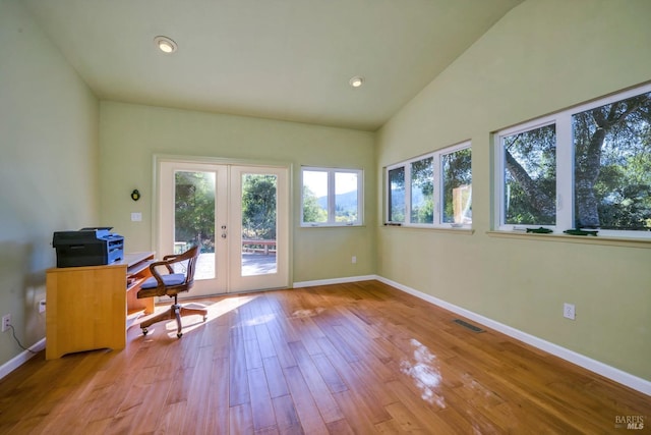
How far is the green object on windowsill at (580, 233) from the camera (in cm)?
207.1
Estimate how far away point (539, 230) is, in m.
2.33
